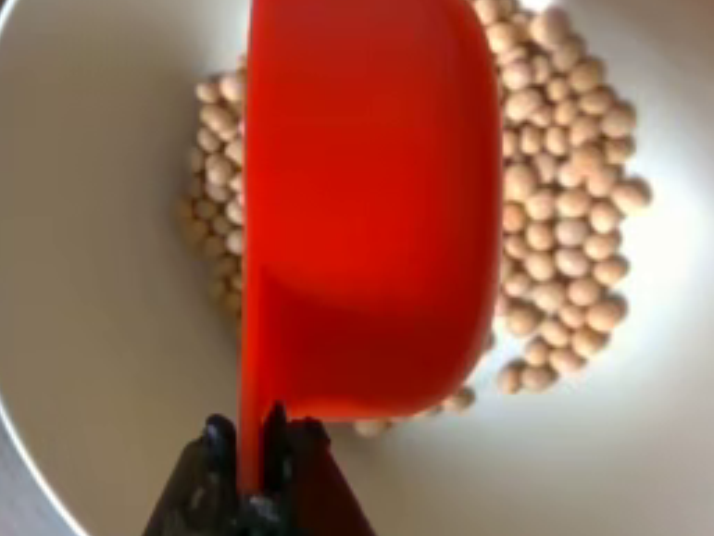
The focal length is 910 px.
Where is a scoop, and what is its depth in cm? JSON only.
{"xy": [376, 115], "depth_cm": 9.7}
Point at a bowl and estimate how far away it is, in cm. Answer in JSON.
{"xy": [565, 504], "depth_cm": 18.3}
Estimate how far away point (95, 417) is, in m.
0.213
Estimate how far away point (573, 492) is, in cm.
18.5
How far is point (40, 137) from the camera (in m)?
0.212
